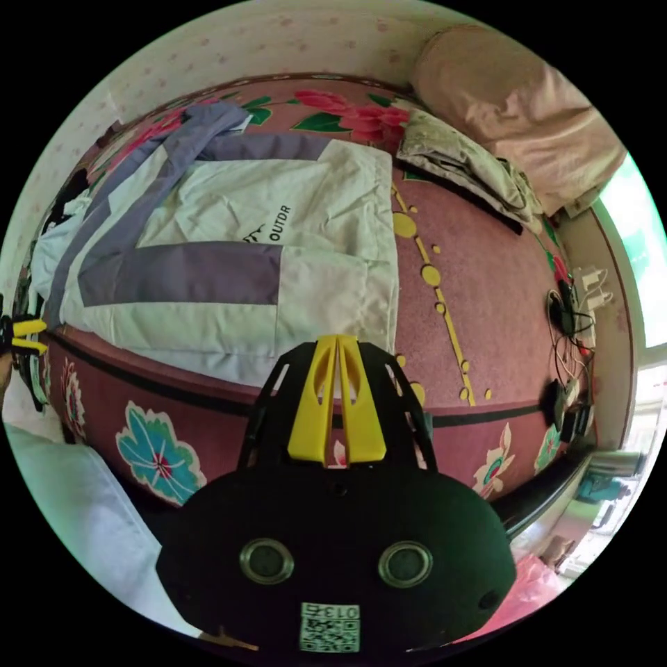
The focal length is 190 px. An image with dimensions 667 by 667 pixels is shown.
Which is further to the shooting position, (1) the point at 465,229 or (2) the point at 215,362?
(1) the point at 465,229

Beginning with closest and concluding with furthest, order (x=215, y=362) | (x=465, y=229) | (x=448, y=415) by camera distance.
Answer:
(x=215, y=362) < (x=448, y=415) < (x=465, y=229)

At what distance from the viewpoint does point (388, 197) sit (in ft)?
0.826

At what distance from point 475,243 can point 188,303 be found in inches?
17.52

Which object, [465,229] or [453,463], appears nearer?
[453,463]

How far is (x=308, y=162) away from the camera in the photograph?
0.807ft

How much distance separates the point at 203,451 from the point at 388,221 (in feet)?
1.267

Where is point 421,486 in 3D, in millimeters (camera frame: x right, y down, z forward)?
(25, 43, 43)

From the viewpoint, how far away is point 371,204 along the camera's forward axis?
241 mm

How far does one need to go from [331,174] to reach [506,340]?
0.395 m

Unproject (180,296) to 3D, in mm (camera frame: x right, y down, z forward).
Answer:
(-161, -43, 162)

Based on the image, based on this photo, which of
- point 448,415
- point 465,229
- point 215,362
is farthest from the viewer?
point 465,229

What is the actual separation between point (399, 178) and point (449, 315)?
0.275 metres

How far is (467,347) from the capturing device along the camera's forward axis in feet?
0.790

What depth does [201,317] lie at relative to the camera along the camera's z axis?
0.167 m

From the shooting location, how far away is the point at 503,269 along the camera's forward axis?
281mm

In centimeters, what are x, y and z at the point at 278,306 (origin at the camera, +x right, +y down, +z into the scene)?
(-5.4, -3.1, 18.1)

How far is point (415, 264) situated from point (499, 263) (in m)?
0.211

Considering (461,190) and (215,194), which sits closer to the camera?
(215,194)

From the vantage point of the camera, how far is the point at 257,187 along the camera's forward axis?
21.8 centimetres

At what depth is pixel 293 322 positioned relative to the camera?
0.185 metres

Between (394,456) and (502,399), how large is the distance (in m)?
0.317

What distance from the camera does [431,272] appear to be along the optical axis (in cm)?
25.2
